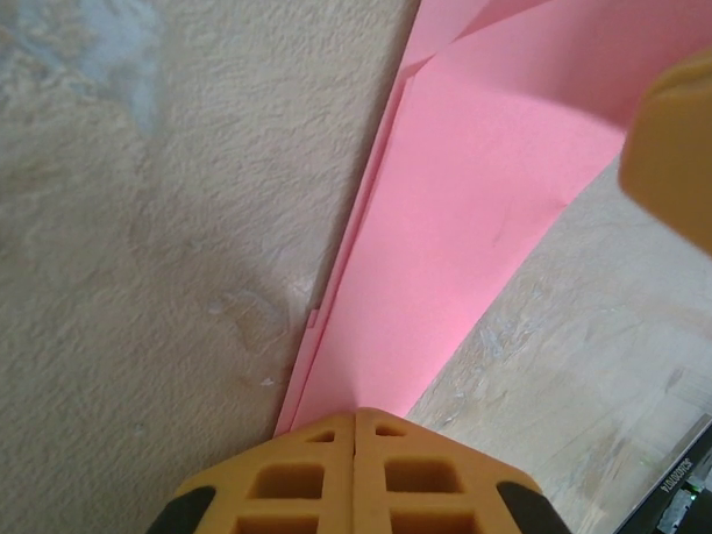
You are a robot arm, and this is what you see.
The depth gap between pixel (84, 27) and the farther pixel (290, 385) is 3.5 centimeters.
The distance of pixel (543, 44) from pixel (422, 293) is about 5.4 centimeters.
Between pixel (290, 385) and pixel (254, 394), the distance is 0.7 centimeters.
